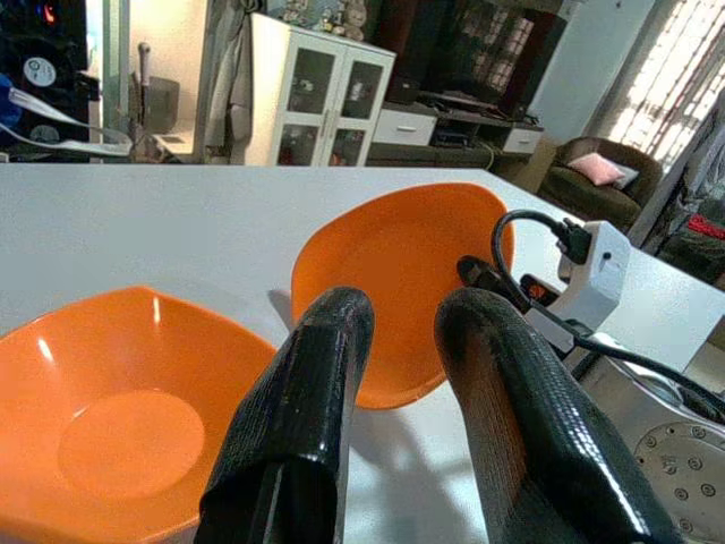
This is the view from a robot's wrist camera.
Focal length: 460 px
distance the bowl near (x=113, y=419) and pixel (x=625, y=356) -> Around 0.334 m.
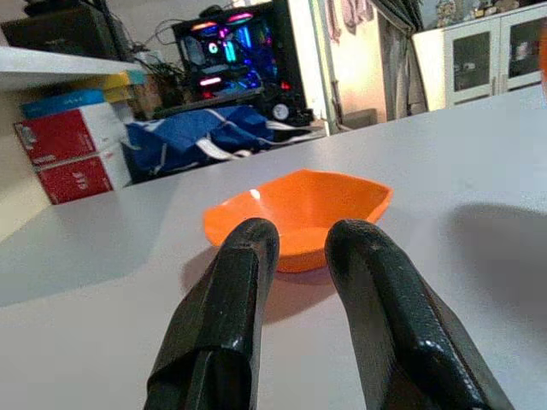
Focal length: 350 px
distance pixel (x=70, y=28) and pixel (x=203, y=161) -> Around 0.508 m.
